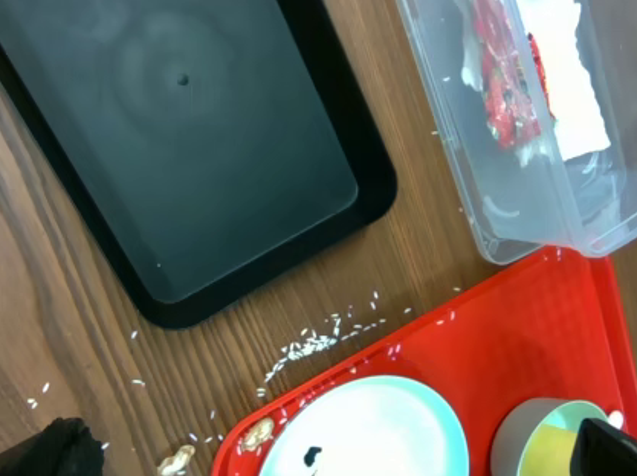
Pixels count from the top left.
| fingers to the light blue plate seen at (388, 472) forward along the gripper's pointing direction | 21.2 centimeters. |
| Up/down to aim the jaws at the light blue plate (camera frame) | Down. |
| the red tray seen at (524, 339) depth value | 45.2 centimeters. |
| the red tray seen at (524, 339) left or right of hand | Right. |
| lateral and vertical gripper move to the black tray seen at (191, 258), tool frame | 9.5 centimeters left / 6.5 centimeters down. |
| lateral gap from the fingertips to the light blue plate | 4.2 centimeters right. |
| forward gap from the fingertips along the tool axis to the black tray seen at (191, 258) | 22.6 centimeters. |
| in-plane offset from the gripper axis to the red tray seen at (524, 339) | 17.2 centimeters right / 18.4 centimeters down. |
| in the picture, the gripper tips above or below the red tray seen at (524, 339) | Below. |
